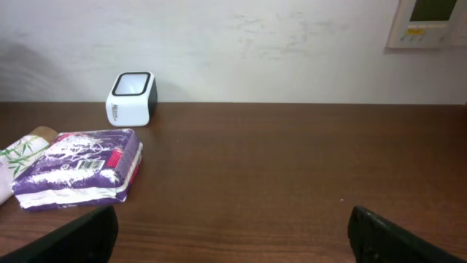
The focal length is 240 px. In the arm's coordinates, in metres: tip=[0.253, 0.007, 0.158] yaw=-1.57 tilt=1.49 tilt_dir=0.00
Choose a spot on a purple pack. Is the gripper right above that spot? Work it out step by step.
Purple pack: at (82, 174)
Going straight down, the gripper lands: below the picture
Error right in the picture ≈ -0.193 m
Error up in the picture ≈ 0.165 m
Picture right, in the arm's axes = (cos(yaw), sin(yaw)) = (cos(-1.57), sin(-1.57)) = (0.001, -1.000)
Picture up, in the arm's axes = (-sin(yaw), cos(yaw)) = (1.000, 0.001)
Move = error right * picture right + error up * picture up = -0.193 * (0.001, -1.000) + 0.165 * (1.000, 0.001) = (0.165, 0.193) m
New position = tip + move = (0.253, 0.007) + (0.165, 0.193) = (0.418, 0.200) m
Distance to move = sqrt(0.165^2 + 0.193^2) = 0.254 m
Lined up (within 0.02 m)? 0.254 >= 0.02, so no
